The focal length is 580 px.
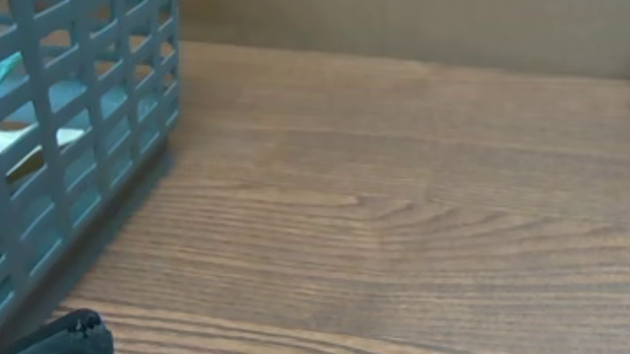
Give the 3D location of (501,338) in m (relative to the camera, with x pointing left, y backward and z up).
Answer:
(-0.100, -0.301, -0.087)

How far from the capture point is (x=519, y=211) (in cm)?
39.0

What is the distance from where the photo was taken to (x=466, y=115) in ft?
1.663

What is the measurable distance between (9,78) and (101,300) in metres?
0.138

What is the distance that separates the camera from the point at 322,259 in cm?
36.1

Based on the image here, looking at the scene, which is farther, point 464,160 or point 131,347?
point 464,160

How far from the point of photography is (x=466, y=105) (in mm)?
524

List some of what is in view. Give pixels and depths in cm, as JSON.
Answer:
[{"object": "basket wall", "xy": [34, 85], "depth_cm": 26.8}]

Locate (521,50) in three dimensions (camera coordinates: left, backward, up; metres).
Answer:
(-0.221, -0.586, 0.136)

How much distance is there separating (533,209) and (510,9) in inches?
10.63

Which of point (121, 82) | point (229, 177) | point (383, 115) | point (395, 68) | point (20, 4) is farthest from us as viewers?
point (395, 68)

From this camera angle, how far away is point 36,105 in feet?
0.895

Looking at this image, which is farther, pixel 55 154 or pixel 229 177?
pixel 229 177

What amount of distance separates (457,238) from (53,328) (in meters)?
0.309

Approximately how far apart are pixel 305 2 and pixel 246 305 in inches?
15.69

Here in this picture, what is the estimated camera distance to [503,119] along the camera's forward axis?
1.635 feet

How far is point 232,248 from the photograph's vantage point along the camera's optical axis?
37.4 cm

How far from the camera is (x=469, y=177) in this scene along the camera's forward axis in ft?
1.399
